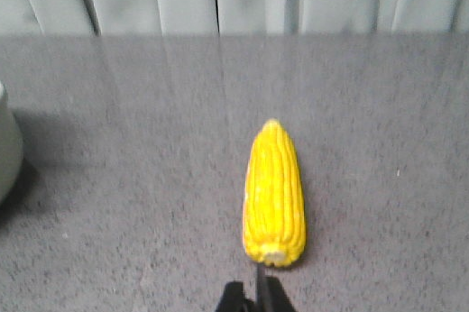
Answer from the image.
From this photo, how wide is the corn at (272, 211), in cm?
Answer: 4.8
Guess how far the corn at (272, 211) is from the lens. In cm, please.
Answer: 35.2
